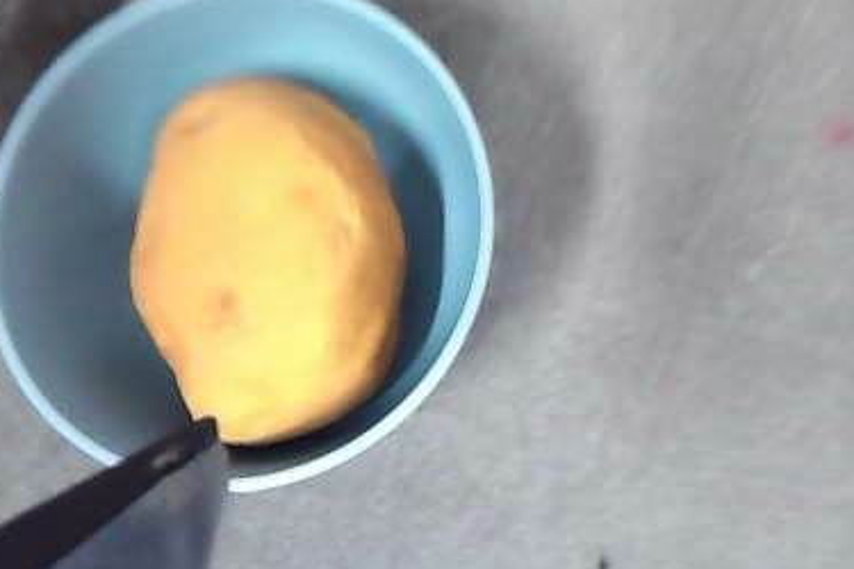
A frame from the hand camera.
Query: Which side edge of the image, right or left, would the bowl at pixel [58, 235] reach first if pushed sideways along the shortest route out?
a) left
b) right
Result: a
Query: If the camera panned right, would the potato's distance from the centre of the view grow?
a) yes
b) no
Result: a
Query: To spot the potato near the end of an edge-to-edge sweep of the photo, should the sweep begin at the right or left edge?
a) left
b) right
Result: b
